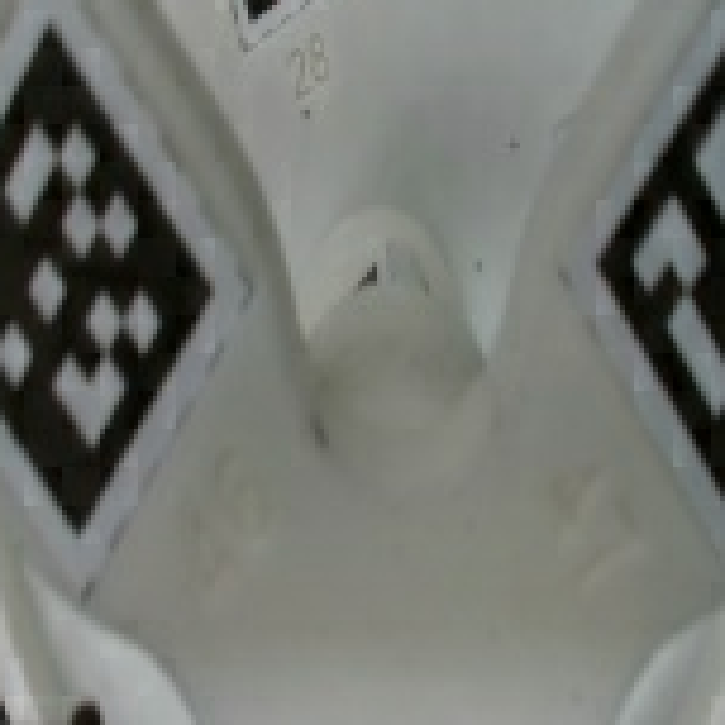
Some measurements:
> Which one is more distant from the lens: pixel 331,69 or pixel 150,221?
Pixel 331,69
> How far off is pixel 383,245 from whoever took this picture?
16.8cm
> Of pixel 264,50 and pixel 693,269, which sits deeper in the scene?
Pixel 264,50
